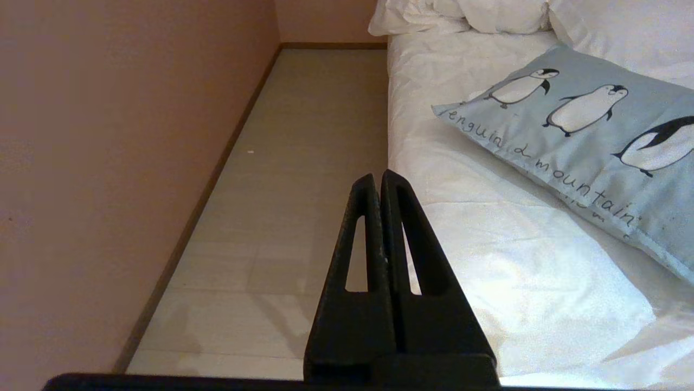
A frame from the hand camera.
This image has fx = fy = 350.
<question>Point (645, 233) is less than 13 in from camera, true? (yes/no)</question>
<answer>No</answer>
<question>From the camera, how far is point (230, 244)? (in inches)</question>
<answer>50 in or so.</answer>
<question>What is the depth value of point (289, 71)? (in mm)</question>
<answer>2187 mm, roughly.</answer>
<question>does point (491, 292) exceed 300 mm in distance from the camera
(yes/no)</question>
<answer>Yes</answer>
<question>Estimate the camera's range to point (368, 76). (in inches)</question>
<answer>Estimated at 83 in.</answer>
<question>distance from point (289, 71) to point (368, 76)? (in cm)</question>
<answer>About 50 cm.</answer>
